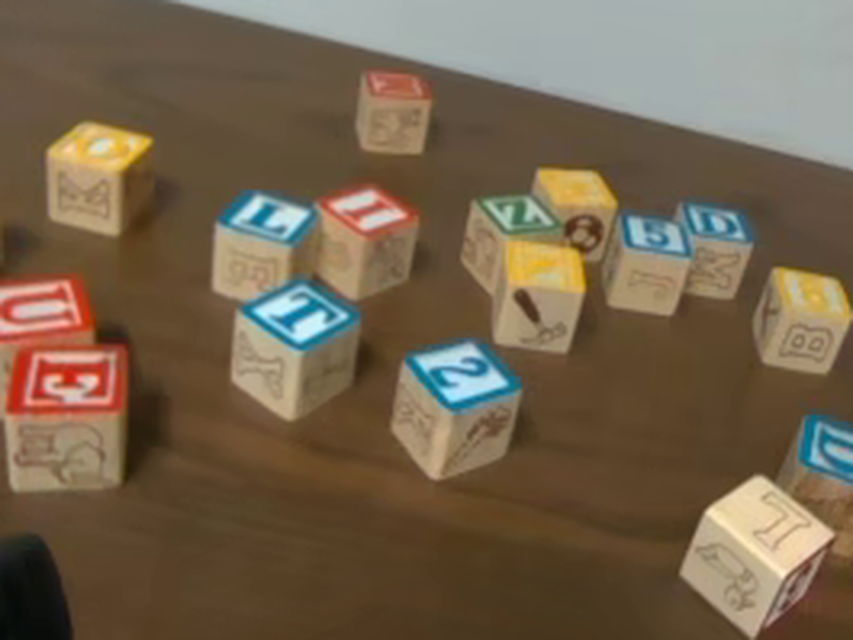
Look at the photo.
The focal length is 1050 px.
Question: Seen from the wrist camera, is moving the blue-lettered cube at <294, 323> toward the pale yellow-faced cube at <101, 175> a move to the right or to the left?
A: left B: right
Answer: A

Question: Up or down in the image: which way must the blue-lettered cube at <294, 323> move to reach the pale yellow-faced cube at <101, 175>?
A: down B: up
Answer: B

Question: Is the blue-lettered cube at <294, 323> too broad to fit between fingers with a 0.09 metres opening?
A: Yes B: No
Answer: B

